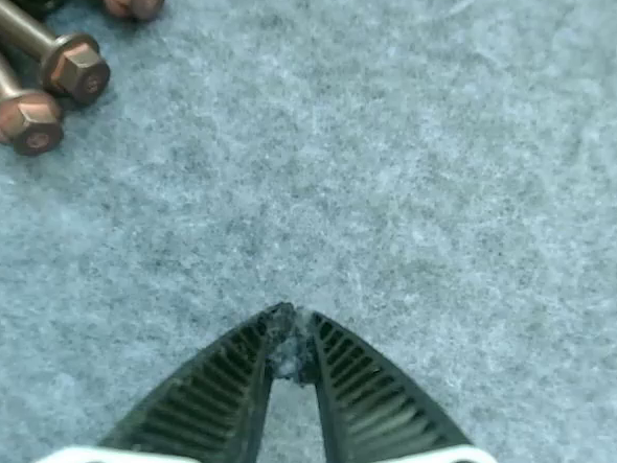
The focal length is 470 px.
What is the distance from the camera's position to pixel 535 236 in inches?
5.42

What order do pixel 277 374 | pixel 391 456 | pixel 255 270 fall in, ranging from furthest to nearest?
pixel 255 270 > pixel 277 374 > pixel 391 456

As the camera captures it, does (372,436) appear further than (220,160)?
No

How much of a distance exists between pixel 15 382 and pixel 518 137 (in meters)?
0.161

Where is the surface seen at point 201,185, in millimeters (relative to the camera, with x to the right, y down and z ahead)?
(-32, -14, 140)

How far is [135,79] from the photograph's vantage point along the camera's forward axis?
14.5cm

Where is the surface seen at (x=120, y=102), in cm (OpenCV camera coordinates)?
(-5.6, -3.9, 14.4)

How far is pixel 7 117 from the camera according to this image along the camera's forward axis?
127 millimetres

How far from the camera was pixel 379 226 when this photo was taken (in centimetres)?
13.8

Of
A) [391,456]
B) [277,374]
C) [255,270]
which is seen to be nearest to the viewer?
[391,456]

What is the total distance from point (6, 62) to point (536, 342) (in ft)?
0.556

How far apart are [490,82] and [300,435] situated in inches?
4.68

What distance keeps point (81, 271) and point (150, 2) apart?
0.081 m

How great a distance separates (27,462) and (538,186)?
0.539 ft

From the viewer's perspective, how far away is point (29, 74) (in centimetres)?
14.4

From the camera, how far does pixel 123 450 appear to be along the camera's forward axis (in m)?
0.077

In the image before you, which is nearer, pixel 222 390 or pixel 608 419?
pixel 222 390

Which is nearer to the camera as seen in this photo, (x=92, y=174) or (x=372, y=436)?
(x=372, y=436)

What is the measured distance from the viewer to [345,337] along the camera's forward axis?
0.367ft

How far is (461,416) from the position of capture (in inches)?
5.18

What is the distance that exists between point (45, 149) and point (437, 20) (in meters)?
0.124

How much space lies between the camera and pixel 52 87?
0.436 feet

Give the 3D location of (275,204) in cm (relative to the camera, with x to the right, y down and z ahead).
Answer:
(-1.0, -0.8, 13.9)
